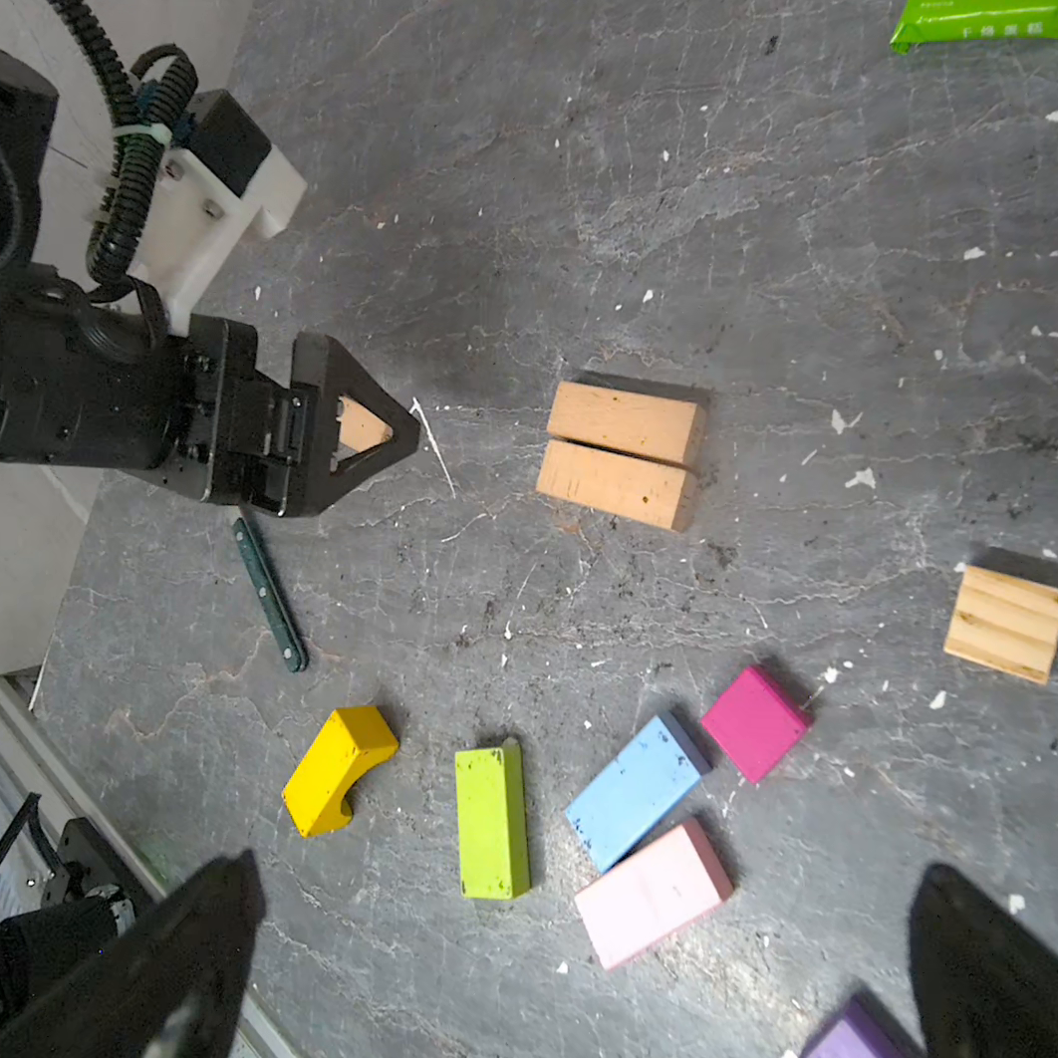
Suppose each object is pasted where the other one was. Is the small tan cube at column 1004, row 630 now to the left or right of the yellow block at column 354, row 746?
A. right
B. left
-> B. left
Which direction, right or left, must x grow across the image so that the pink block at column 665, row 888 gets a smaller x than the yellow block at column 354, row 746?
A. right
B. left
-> B. left
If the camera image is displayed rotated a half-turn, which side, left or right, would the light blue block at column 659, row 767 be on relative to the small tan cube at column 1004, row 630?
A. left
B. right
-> B. right
